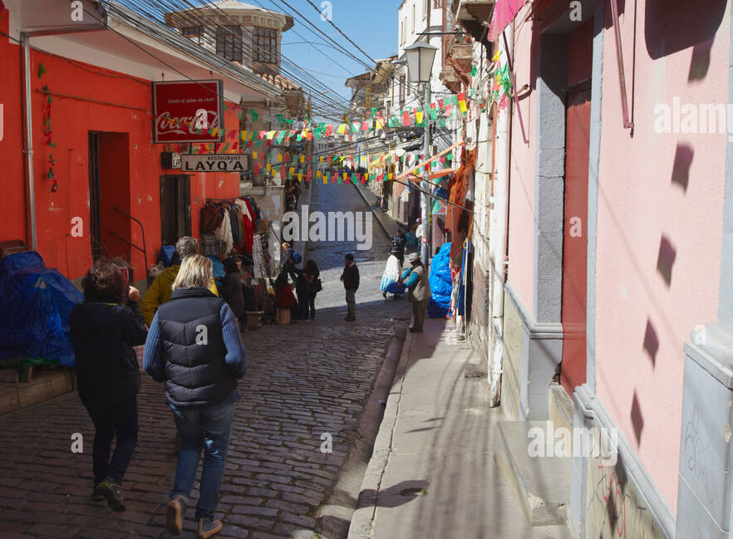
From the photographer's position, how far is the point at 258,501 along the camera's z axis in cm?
537

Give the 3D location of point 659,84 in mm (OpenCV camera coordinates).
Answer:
(1354, -860, 3485)

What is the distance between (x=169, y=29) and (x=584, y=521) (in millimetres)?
9706

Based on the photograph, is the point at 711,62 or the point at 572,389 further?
the point at 572,389

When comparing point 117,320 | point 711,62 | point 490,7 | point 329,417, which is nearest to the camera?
point 711,62

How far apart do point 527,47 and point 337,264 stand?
20.2 meters

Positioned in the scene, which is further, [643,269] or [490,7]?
[490,7]

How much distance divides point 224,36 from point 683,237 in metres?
33.9

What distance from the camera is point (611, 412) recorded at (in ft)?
14.0

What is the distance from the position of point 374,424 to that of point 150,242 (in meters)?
6.35

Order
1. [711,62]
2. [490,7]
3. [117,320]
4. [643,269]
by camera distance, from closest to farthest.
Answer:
[711,62], [643,269], [117,320], [490,7]

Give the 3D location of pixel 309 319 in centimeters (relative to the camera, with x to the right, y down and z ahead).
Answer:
(-129, 112, 1644)

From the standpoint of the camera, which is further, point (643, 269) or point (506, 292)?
point (506, 292)

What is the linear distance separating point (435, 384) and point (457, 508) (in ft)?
13.7

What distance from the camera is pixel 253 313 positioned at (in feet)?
48.4

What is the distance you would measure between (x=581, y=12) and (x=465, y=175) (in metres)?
7.97

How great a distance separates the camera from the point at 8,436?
6242 mm

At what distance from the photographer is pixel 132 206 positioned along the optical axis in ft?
39.1

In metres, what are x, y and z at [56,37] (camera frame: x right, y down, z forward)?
(-4.00, -3.00, 9.29)

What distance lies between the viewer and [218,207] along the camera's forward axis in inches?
628

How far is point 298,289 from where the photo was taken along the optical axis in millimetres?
16054

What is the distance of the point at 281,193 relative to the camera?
2781 centimetres

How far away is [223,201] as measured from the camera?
1644cm
